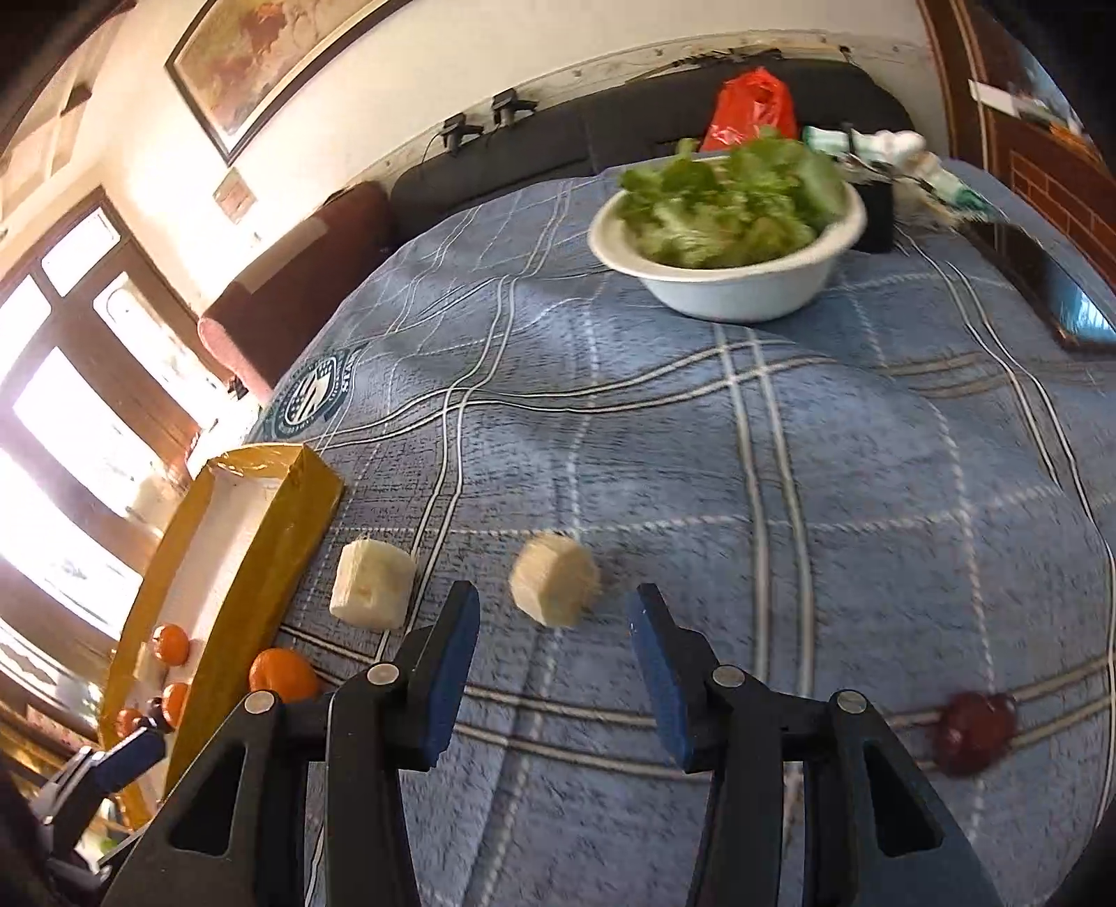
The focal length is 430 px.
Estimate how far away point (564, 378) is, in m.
0.229
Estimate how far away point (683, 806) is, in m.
0.095
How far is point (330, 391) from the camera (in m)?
0.366
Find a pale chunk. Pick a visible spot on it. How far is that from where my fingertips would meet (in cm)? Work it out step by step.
Where the fingertips would meet: pixel (554, 599), depth: about 12.9 cm
Pale chunk: pixel (555, 588), depth: about 13.6 cm
Forward = object depth - fingertip depth = 13.6 - 12.9 = 0.7 cm
Right of the fingertips: about 0.0 cm
Down from the fingertips: about -0.2 cm
Straight-line distance = sqrt(forward^2 + right^2 + down^2) = sqrt(0.7^2 + 0.0^2 + (-0.2)^2) = 0.7 cm
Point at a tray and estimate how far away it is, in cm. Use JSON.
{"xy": [280, 538], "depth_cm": 20.9}
